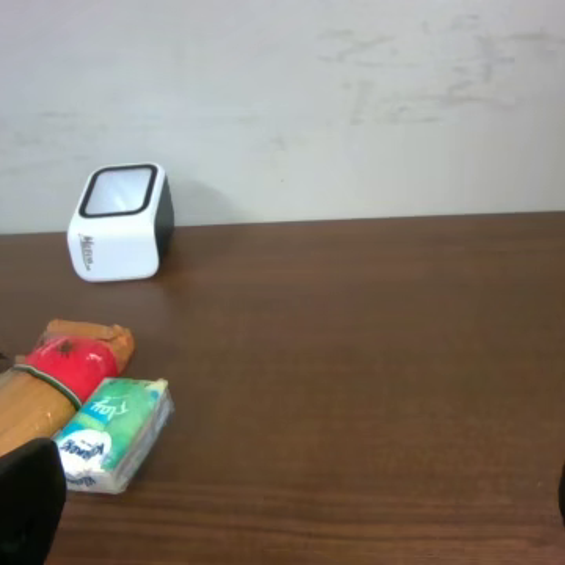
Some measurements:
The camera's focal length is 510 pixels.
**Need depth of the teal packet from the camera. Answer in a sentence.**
It's 11.8 inches away.

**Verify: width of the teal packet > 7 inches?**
No

